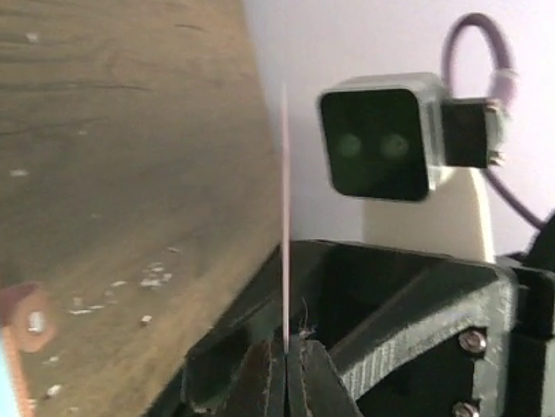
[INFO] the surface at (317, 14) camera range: 71cm.
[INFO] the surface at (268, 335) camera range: 16cm.
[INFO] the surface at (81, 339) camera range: 28cm.
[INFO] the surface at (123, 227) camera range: 34cm.
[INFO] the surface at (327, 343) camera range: 19cm.
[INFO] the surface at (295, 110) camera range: 74cm.
